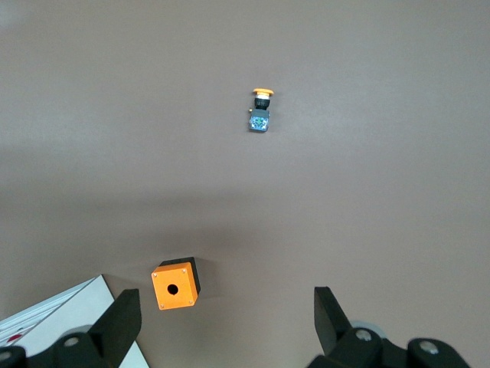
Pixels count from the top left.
**From the fingertips, how far forward (along the gripper axis) is the orange box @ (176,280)? Use centimeters. No need to be exact. Use a full sentence.**
The gripper's remaining advance to be level with the orange box is 39 centimeters.

**Should the TCP slide left or right to align with the orange box? Use a full sentence.**
The lateral correction needed for the orange box is to the left.

